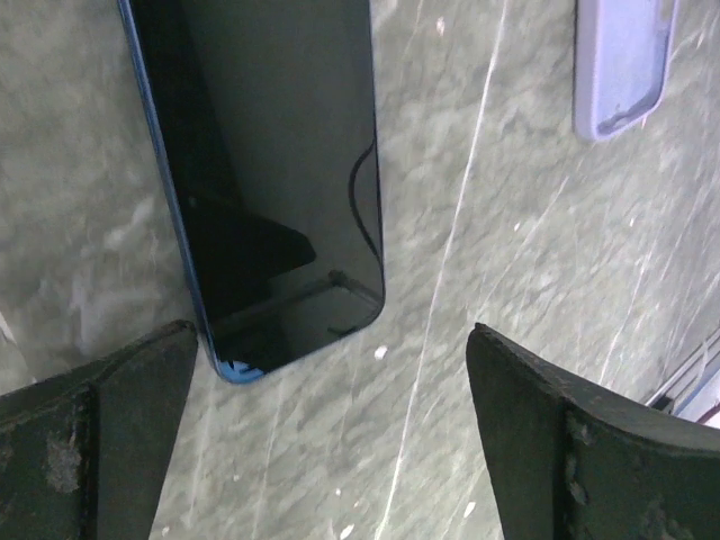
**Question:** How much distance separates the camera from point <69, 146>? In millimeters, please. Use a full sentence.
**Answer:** In this image, the depth of point <69, 146> is roughly 118 millimeters.

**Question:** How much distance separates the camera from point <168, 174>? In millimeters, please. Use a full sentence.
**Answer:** In this image, the depth of point <168, 174> is roughly 129 millimeters.

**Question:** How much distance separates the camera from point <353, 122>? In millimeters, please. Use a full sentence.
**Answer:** In this image, the depth of point <353, 122> is roughly 162 millimeters.

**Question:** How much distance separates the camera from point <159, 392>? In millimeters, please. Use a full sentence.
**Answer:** In this image, the depth of point <159, 392> is roughly 120 millimeters.

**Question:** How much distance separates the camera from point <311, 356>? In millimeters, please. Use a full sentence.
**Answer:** In this image, the depth of point <311, 356> is roughly 187 millimeters.

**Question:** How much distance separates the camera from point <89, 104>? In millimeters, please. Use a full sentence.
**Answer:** In this image, the depth of point <89, 104> is roughly 118 millimeters.

